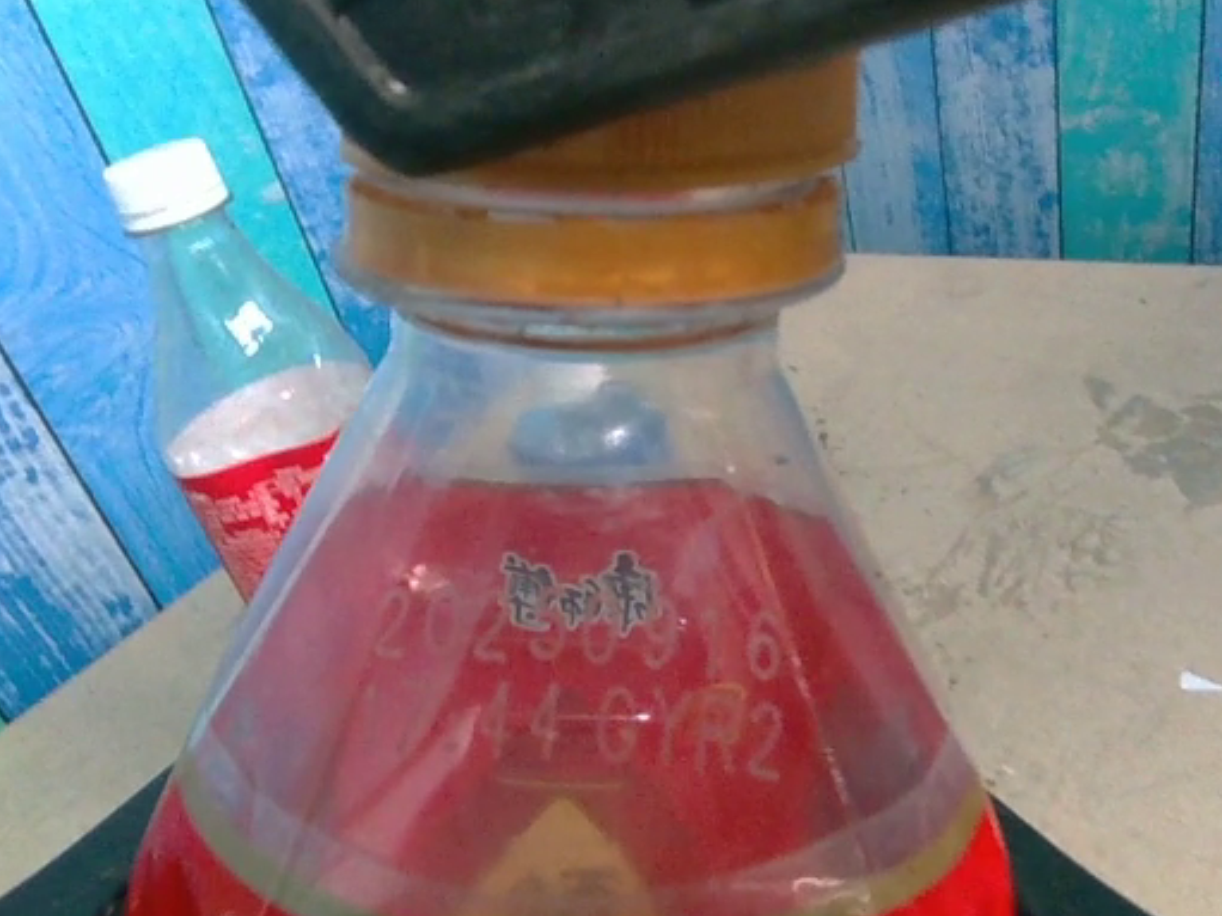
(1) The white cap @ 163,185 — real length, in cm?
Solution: Approximately 3.0 cm
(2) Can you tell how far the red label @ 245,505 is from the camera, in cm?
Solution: Approximately 28.4 cm
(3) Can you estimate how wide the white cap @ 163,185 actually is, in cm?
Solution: Approximately 2.1 cm
